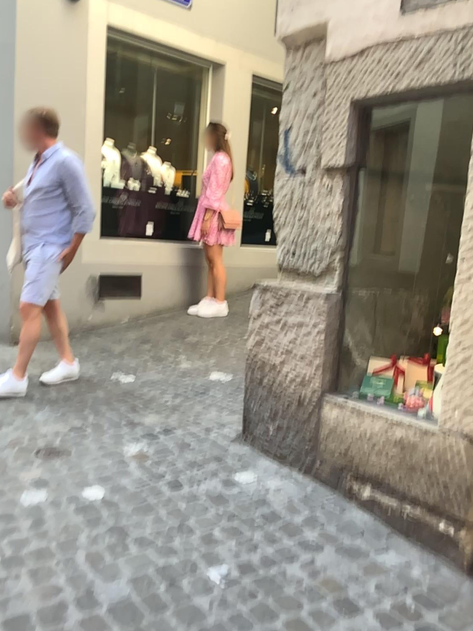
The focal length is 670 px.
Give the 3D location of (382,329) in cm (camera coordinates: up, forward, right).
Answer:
(-6, 311, 68)

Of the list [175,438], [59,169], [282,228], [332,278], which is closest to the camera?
[332,278]

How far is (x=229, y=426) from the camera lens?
3646 mm

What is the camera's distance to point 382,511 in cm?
272

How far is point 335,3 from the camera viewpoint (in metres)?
2.85

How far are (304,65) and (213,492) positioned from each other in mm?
1948

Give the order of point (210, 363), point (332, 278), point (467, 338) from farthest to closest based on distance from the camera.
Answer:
point (210, 363)
point (332, 278)
point (467, 338)

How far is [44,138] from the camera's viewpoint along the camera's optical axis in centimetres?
407

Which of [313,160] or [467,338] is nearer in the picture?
[467,338]

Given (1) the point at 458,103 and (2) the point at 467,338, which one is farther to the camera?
(1) the point at 458,103

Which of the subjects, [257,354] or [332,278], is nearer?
[332,278]

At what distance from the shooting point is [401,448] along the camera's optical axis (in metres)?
2.62

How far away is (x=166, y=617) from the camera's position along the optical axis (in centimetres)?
202

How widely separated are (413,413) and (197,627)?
1395mm

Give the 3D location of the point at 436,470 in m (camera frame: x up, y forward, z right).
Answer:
(-0.58, 2.48, 0.75)

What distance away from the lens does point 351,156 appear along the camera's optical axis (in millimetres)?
2898

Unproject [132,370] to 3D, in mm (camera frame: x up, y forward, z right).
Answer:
(-385, 4681, -737)

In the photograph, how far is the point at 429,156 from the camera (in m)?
2.88

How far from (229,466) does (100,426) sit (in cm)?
84

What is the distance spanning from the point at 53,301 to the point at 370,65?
2.43 metres

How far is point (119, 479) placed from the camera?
9.62 ft

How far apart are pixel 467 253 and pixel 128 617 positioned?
1663 mm

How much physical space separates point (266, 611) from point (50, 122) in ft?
10.3
